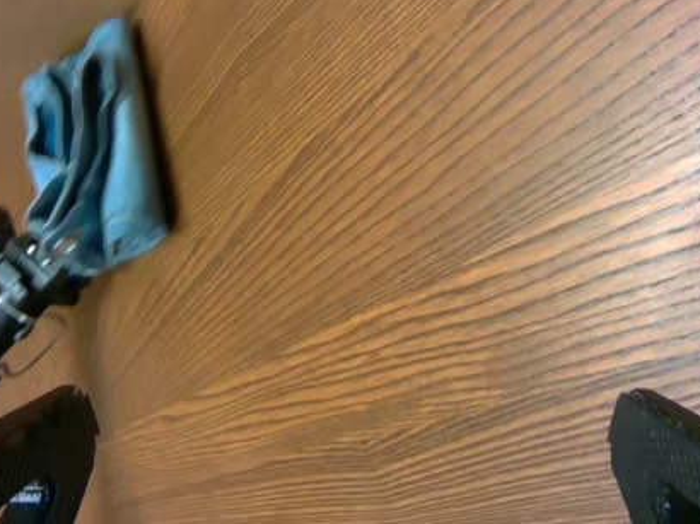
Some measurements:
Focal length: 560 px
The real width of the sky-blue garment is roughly 0.115 m.
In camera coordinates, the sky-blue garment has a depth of 0.522 m.
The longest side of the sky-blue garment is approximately 0.198 m.
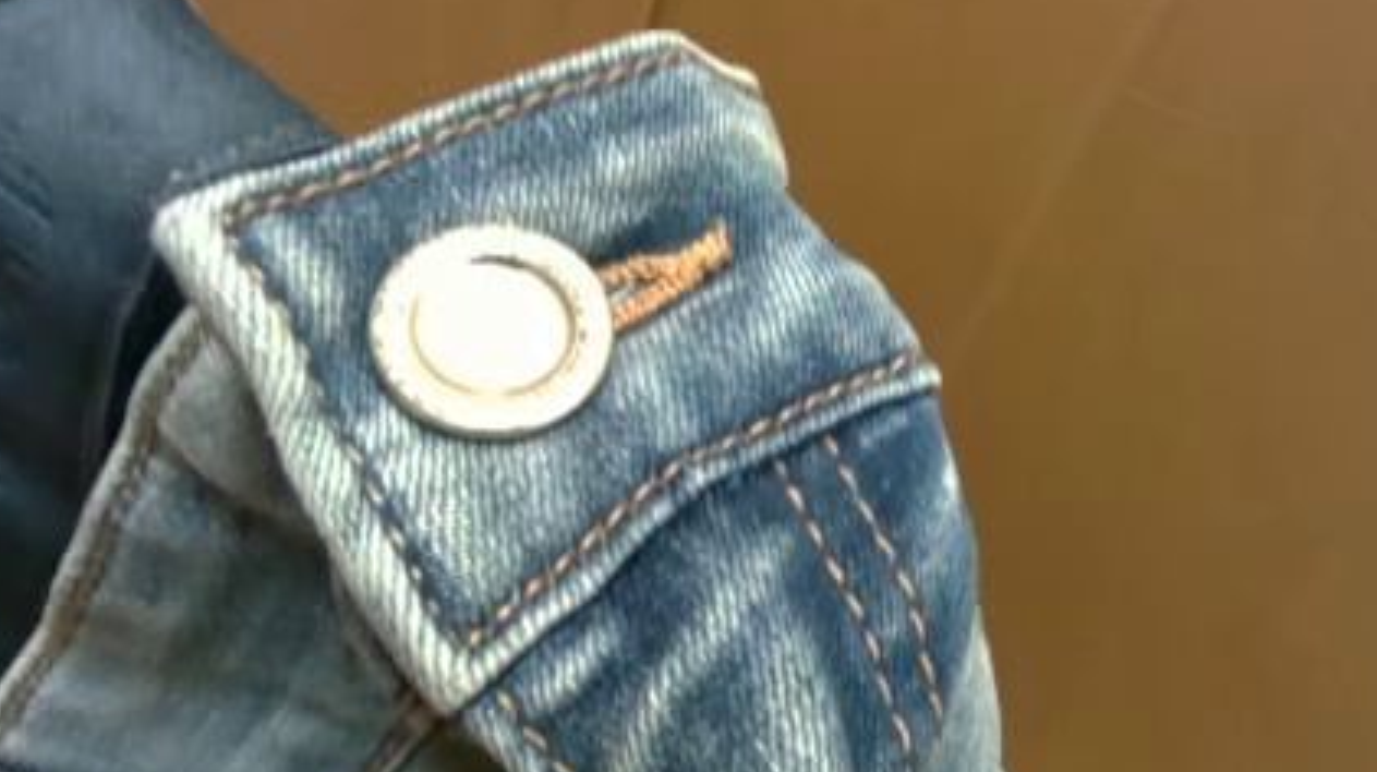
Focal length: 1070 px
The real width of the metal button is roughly 0.018 m.
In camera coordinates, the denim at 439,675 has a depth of 0.074 m.
